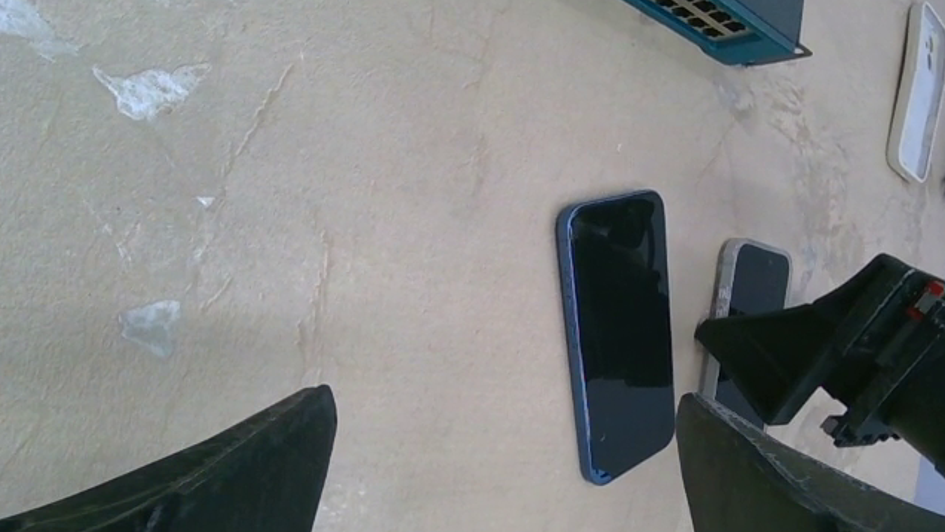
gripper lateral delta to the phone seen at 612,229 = Right 4.6 centimeters.
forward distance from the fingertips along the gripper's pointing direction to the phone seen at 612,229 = 15.4 centimeters.
